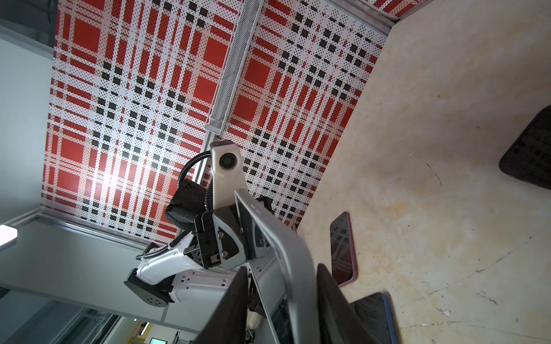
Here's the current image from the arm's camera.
Q: Please estimate the real-world length of the phone at (343, 254), taking its longest visible dimension. (Unit: cm)
A: Approx. 14.3 centimeters
